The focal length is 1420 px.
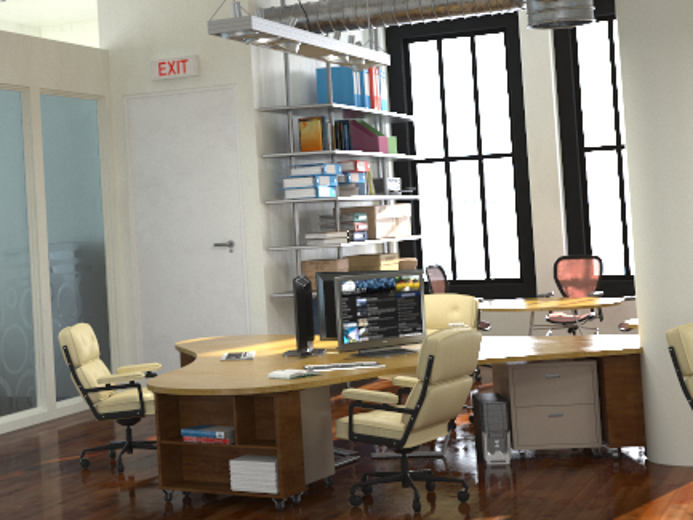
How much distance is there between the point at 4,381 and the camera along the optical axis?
12.1m

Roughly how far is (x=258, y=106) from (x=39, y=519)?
624cm

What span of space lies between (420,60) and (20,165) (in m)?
11.1

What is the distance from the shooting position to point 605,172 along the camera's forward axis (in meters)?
22.8

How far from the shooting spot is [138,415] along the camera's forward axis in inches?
387

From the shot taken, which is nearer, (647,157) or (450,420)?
(450,420)

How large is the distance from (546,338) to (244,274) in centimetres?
385

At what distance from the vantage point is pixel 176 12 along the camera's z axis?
544 inches

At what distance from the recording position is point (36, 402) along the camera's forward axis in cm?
1261

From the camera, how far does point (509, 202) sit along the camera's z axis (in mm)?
22789

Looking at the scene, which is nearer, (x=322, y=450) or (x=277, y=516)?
(x=277, y=516)

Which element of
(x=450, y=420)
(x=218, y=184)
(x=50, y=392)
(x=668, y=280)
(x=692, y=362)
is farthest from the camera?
(x=218, y=184)

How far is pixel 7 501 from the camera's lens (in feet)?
29.2

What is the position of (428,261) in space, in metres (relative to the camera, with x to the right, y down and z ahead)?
(1.20, 0.01, 22.70)

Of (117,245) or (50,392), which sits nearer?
(50,392)

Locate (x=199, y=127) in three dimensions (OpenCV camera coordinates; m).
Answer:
(-1.43, -1.29, 13.82)

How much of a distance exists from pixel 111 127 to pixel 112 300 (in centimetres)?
173

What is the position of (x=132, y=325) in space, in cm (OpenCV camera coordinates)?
(-213, 66, 1411)

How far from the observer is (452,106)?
22677 millimetres

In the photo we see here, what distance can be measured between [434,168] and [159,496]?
1424cm

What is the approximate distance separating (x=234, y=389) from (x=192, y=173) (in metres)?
5.89

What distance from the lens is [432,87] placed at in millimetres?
22647

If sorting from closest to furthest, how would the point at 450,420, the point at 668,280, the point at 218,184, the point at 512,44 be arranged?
the point at 450,420 < the point at 668,280 < the point at 218,184 < the point at 512,44
